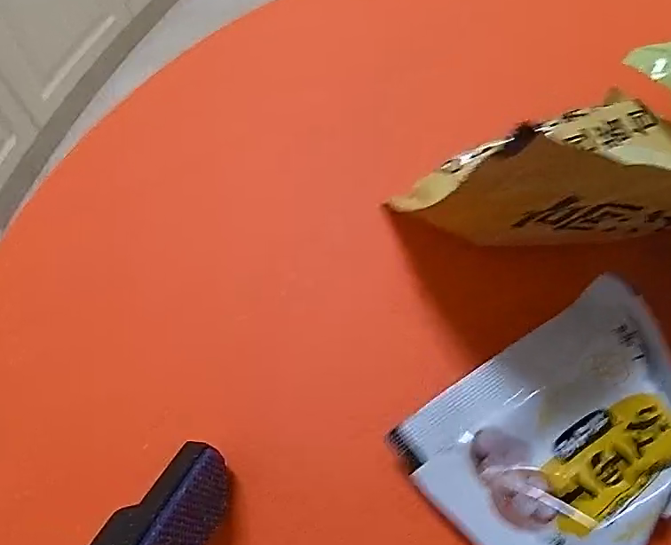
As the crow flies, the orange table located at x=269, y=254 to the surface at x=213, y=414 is two inches.
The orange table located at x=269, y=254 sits seven inches from the camera.
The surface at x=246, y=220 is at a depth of seven inches.
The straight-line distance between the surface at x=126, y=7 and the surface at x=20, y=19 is fourteen inches.
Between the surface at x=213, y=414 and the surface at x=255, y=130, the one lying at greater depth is the surface at x=255, y=130.
